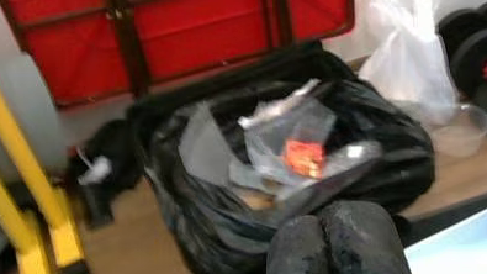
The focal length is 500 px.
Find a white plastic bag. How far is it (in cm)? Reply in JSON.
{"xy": [408, 68], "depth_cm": 131.5}
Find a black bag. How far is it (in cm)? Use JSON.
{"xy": [222, 235], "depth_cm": 75.3}
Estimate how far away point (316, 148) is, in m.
0.985
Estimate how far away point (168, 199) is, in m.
0.811
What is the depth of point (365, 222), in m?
0.084
